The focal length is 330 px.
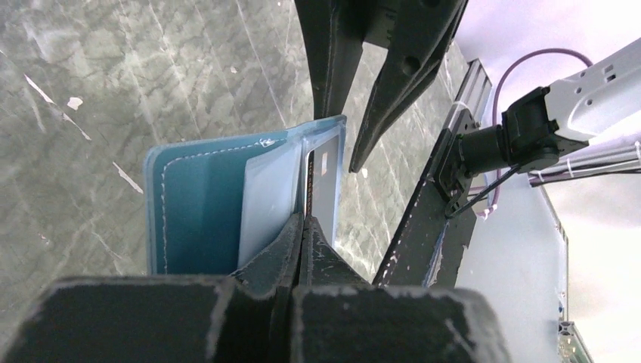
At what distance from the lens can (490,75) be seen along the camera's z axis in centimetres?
68.2

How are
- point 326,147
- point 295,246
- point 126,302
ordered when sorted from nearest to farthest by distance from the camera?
1. point 126,302
2. point 295,246
3. point 326,147

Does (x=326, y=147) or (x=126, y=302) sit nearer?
(x=126, y=302)

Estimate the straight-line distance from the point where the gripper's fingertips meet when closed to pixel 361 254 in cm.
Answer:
17.4

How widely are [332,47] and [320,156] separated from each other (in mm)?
53

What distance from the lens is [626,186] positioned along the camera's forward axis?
824mm

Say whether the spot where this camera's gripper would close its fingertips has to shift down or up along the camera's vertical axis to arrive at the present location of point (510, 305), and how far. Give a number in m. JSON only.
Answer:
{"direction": "down", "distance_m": 0.177}

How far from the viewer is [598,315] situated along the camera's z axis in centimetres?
115.9

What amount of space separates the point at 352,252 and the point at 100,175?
0.676 feet

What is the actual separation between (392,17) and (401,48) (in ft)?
0.130

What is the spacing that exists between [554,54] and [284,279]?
0.733 m

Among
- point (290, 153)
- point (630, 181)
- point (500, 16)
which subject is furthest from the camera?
point (630, 181)

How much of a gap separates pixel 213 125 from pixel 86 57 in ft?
0.267

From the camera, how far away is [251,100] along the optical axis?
261 millimetres

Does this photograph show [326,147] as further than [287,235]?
Yes

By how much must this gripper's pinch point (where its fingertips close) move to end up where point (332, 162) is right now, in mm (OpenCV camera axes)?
(13, -28, 23)

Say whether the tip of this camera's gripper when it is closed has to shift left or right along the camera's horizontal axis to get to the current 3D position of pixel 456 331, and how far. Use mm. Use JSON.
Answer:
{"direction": "right", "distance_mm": 19}

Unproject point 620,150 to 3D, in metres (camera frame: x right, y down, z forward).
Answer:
(0.586, -0.065, 0.628)

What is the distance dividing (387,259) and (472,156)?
22.4 centimetres

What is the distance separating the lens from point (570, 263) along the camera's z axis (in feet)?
3.421

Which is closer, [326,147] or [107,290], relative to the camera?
[107,290]

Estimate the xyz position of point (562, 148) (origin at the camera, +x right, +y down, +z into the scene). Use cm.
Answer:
(28.8, -4.1, 38.2)

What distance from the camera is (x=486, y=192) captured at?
419mm

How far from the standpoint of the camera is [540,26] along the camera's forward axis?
1.905 ft

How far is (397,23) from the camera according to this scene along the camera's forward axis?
0.132 metres

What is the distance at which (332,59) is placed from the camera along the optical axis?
160mm

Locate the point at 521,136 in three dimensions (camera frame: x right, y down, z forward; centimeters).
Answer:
(24.9, -5.8, 39.8)
